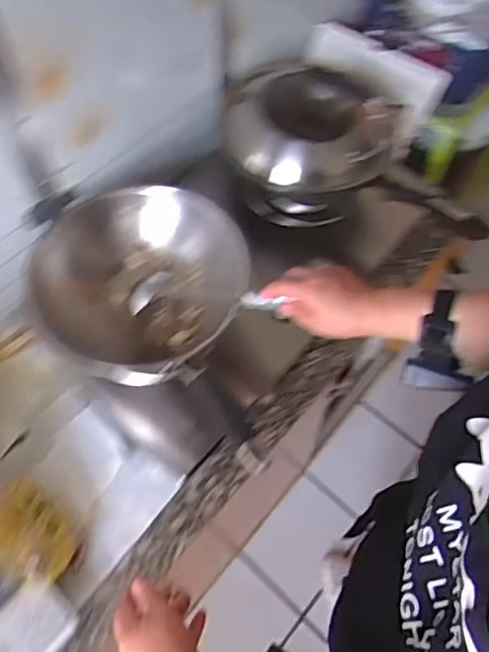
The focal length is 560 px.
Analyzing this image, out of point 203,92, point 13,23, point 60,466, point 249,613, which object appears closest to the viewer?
point 13,23

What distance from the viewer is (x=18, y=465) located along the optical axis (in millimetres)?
845

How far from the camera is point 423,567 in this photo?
410 mm

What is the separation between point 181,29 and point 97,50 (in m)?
0.136

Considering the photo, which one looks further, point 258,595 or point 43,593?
point 258,595

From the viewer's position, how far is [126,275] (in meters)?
0.833

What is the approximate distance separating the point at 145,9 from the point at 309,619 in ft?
3.859

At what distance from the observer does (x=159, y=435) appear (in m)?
0.854

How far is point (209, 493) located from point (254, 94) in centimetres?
61.7

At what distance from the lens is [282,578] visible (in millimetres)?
1304

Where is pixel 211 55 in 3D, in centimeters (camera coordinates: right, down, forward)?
(-5.2, -42.6, 84.8)

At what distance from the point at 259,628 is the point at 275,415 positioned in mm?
645

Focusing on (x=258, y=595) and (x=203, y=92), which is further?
(x=258, y=595)

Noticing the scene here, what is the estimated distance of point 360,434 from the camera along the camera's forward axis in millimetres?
1382

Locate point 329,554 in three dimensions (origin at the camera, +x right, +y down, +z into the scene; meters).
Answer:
(0.182, 0.490, 1.294)

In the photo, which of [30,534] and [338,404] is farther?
[338,404]

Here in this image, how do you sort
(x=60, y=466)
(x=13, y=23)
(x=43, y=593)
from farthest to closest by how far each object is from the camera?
(x=60, y=466) > (x=43, y=593) > (x=13, y=23)

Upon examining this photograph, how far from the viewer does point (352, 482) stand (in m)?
1.343

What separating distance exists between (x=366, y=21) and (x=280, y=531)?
1.073 meters

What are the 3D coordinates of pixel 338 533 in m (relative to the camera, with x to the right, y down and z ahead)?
(0.206, 0.456, 1.321)

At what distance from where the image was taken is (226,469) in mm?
844

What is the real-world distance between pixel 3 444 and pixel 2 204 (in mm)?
377

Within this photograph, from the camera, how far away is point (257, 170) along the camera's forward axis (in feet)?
2.894
